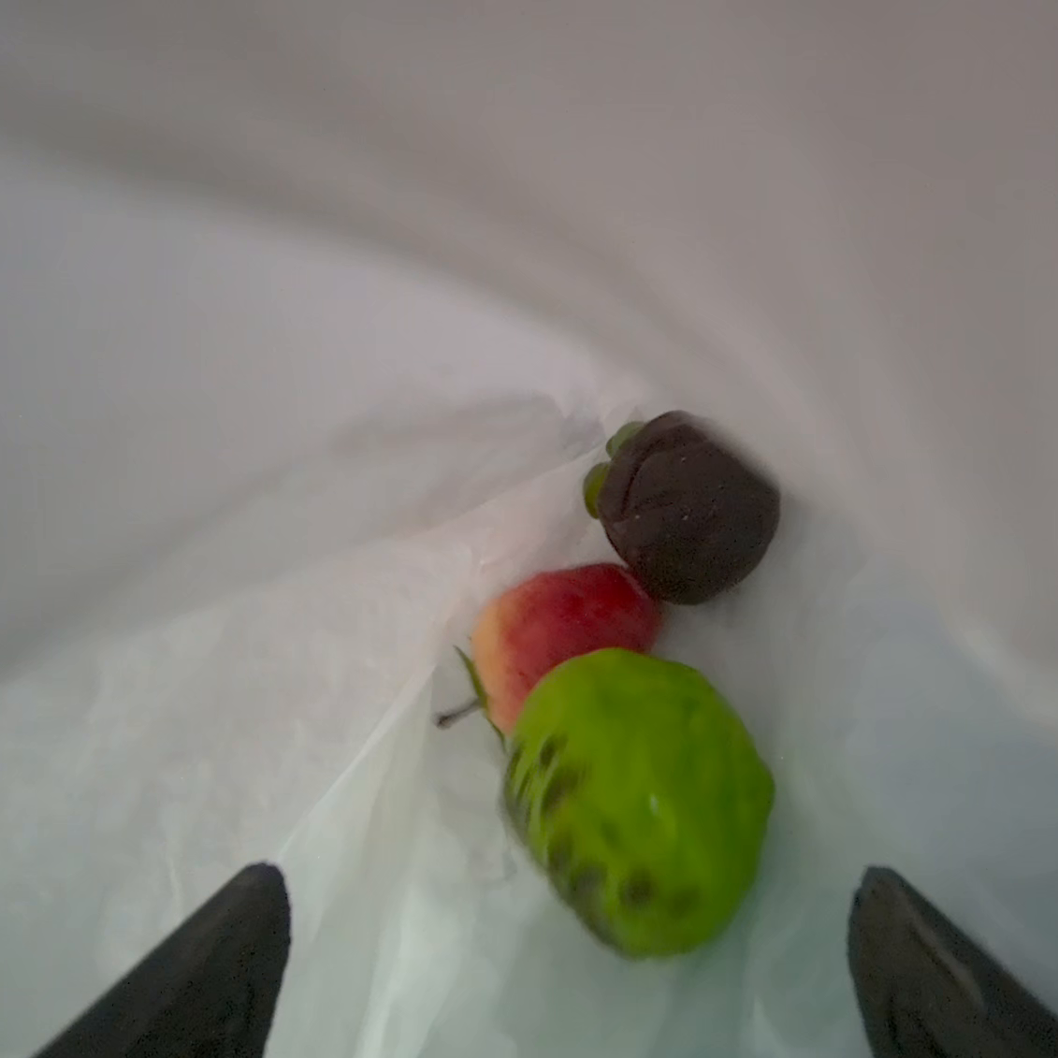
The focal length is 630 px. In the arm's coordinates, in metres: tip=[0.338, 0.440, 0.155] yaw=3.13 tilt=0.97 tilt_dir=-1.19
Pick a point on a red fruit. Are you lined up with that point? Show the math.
Red fruit: at (563, 623)
Where the gripper would land if lowered straight down: (678, 881)
Error right in the picture ~ -0.032 m
Error up in the picture ~ 0.061 m
Picture right, in the arm's axes = (cos(yaw), sin(yaw)) = (cos(3.13), sin(3.13)) = (-1.000, 0.012)
Picture up, in the arm's axes = (-sin(yaw), cos(yaw)) = (-0.012, -1.000)
Move = error right * picture right + error up * picture up = -0.032 * (-1.000, 0.012) + 0.061 * (-0.012, -1.000) = (0.031, -0.061) m
Goal = tip + move = (0.338, 0.440) + (0.031, -0.061) = (0.369, 0.379) m
Length of the move = sqrt(0.031**2 + (-0.061)**2) = 0.068 m
Lined up (within 0.02 m)? 0.068 >= 0.02, so no
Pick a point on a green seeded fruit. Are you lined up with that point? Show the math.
Green seeded fruit: at (640, 796)
Where the gripper would land if lowered straight down: (678, 881)
Error right in the picture ~ -0.006 m
Error up in the picture ~ 0.016 m
Picture right, in the arm's axes = (cos(yaw), sin(yaw)) = (cos(3.13), sin(3.13)) = (-1.000, 0.012)
Picture up, in the arm's axes = (-sin(yaw), cos(yaw)) = (-0.012, -1.000)
Move = error right * picture right + error up * picture up = -0.006 * (-1.000, 0.012) + 0.016 * (-0.012, -1.000) = (0.006, -0.016) m
Goal = tip + move = (0.338, 0.440) + (0.006, -0.016) = (0.344, 0.424) m
Length of the move = sqrt(0.006**2 + (-0.016)**2) = 0.017 m
Lined up (within 0.02 m)? 0.017 < 0.02, so yes
